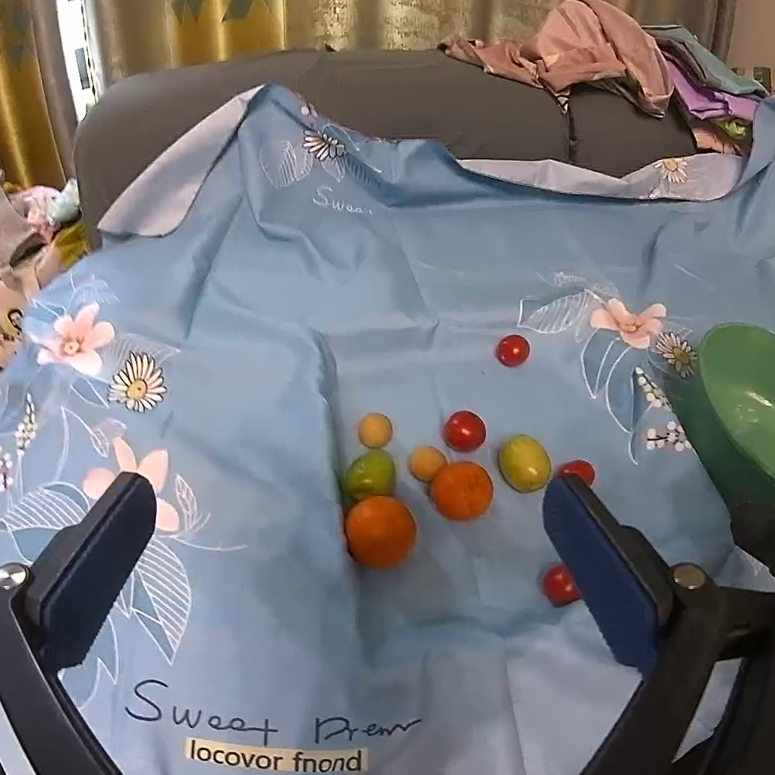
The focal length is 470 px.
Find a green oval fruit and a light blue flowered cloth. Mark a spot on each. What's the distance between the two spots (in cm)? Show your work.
Green oval fruit: pixel (373, 473), depth: about 30.3 cm
Light blue flowered cloth: pixel (297, 274), depth: about 50.1 cm
Gap across the image: about 17.9 cm
Depth gap = 50.1 - 30.3 = 19.8 cm
Distance = sqrt(gap across the image^2 + depth gap^2) = sqrt(17.9^2 + 19.8^2) = 26.7 cm
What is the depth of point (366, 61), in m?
0.610
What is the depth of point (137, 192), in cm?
56.2
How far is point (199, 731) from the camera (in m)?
0.187
